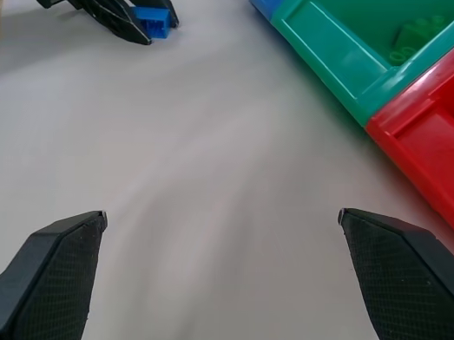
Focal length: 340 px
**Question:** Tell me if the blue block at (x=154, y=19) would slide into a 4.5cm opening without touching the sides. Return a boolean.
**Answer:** true

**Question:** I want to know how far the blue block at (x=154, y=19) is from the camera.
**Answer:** Roughly 258mm from the viewpoint.

